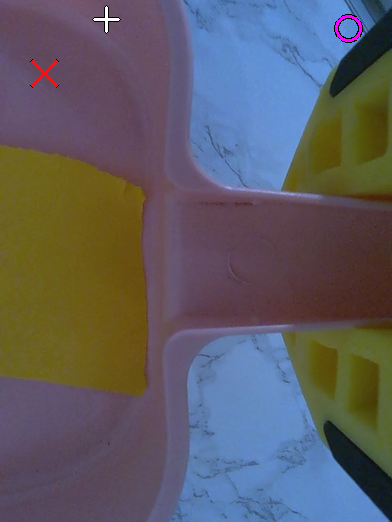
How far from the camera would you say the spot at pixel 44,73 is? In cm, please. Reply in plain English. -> I'd estimate 8.4 cm.
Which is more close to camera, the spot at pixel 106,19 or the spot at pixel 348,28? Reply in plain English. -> The spot at pixel 106,19 is closer to the camera.
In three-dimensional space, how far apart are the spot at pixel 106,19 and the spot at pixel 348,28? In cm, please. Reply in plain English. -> Looks like 13.2 cm.
